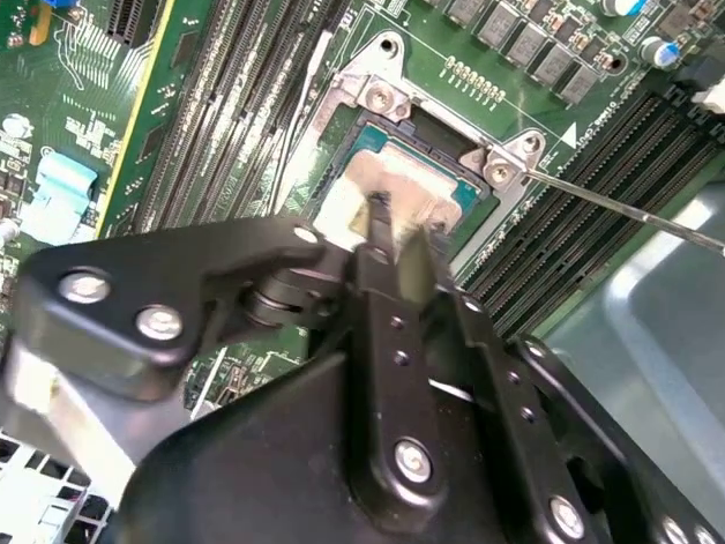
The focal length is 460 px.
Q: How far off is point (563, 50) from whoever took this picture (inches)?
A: 5.0 inches.
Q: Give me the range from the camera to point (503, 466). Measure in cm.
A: 7.5 centimeters.
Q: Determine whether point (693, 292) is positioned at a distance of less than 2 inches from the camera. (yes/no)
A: No.
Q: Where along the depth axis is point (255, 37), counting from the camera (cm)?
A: 13.3 centimeters.
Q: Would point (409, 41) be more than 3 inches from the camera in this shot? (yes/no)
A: Yes.
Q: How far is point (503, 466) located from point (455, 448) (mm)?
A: 8 millimeters.
